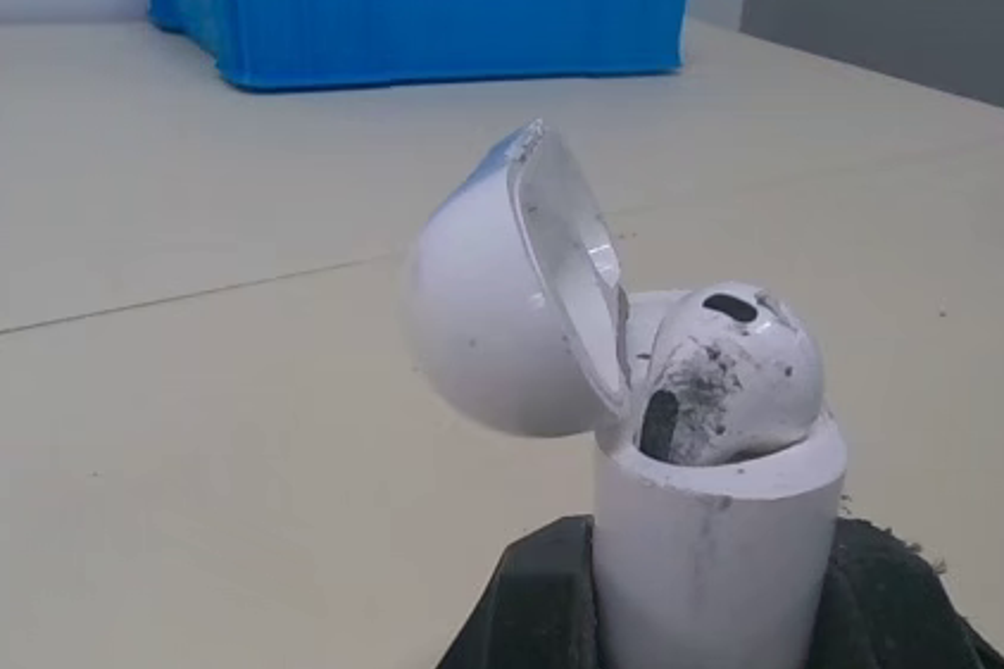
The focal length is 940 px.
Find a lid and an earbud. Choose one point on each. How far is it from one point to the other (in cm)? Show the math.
Lid: pixel (515, 291), depth: about 6.6 cm
Earbud: pixel (738, 367), depth: about 7.0 cm
Gap across the image: about 1.7 cm
Depth gap = 7.0 - 6.6 = 0.4 cm
Total distance = sqrt(gap across the image^2 + depth gap^2) = sqrt(1.7^2 + 0.4^2) = 1.7 cm
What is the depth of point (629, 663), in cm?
7.8
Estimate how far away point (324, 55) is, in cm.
48.3
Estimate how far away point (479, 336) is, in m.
0.067
